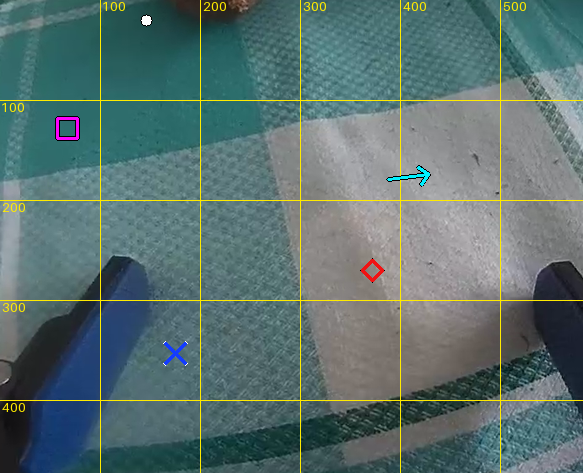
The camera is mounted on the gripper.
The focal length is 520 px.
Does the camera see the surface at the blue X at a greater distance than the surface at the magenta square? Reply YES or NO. NO
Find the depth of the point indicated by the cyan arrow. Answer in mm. 132
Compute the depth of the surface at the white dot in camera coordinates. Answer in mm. 165
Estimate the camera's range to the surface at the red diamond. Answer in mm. 122
